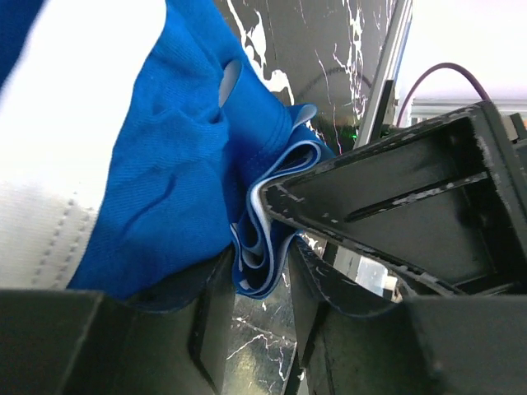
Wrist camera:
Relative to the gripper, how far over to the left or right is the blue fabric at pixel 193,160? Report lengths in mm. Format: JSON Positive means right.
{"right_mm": -21}

